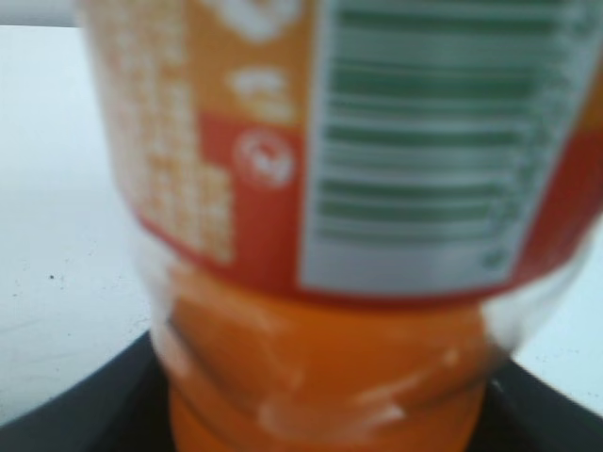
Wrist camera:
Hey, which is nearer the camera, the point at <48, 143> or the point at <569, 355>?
point at <569, 355>
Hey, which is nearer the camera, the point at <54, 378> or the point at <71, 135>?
point at <54, 378>
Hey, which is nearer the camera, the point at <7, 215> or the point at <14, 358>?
point at <14, 358>
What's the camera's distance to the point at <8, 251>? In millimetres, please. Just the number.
176
